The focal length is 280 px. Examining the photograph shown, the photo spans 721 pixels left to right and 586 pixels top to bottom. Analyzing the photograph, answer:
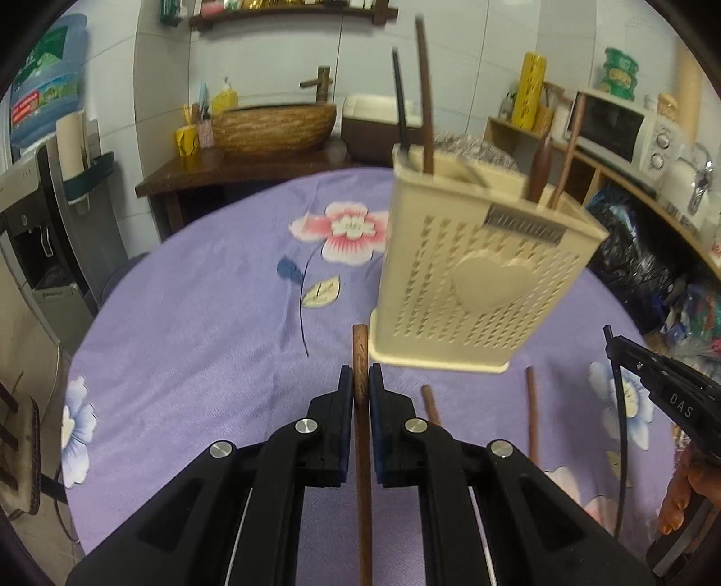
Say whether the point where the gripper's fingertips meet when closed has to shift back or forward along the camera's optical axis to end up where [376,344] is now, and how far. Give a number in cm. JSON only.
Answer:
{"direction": "forward", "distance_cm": 9.0}

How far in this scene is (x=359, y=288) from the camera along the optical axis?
0.936ft

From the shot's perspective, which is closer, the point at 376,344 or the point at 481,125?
the point at 376,344

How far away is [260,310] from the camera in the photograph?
247 millimetres

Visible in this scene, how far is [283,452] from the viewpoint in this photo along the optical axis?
6.5 cm

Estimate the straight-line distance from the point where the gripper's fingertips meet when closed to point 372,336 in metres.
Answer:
0.109

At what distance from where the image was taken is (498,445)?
0.210 ft

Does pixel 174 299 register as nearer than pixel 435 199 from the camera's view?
No

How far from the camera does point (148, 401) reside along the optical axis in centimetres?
16.4

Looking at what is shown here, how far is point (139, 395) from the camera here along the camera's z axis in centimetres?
16.5

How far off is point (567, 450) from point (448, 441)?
20.7cm

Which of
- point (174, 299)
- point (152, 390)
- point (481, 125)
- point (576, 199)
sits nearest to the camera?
point (152, 390)

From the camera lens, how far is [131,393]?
0.164 metres

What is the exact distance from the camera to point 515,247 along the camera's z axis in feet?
0.445

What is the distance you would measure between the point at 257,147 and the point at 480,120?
98.2 cm

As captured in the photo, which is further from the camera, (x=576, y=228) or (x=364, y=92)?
(x=364, y=92)

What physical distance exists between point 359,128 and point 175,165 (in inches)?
22.62

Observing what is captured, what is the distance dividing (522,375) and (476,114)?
1.215 meters

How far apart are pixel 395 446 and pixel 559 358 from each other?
26.7cm

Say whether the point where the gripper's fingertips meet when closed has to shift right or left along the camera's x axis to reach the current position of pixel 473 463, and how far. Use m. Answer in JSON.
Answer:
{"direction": "right", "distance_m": 0.032}

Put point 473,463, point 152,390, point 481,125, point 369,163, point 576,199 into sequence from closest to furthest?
point 473,463 < point 152,390 < point 369,163 < point 576,199 < point 481,125

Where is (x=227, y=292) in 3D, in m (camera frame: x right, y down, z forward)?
(-0.136, -0.010, 0.259)

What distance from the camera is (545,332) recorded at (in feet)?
0.873

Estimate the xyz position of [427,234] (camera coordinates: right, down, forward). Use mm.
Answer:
(35, -35, 139)

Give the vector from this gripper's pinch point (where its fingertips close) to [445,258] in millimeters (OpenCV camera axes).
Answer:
(47, -59, 16)

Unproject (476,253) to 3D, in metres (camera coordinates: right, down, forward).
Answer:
(0.064, -0.027, 0.142)

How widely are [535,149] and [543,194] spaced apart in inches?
45.60
